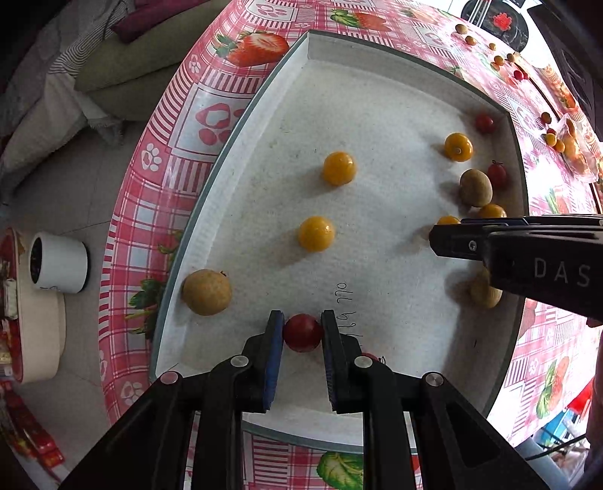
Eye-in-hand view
Give an estimate of the distance between the point at (203,70) and the pink strawberry-print cloth at pixel (226,124). Measure in metres.
Answer:
0.065
How much farther away does the point at (279,270) sit than the red cherry tomato at pixel (302,334)? Measure in metres.
Answer:
0.024
From the camera, how far is the pink strawberry-print cloth at pixel (226,124)? Measure in metres.
Answer:
0.153
Please tell me the depth of the point at (333,333) as seen from the camera. Measure in metres.
Answer:
0.101
Depth reading at the point at (188,356)? Measure in metres.
Answer:
0.128
How far back from the lens is the point at (277,156)? Measure in metres.
Answer:
0.147
Tell me how far into the scene the point at (203,70) sits, measured from the camera. Measure in metres.
Answer:
0.137
does the point at (260,293) sit further than 0.08 m away from the lens
True or false?
Answer:
true
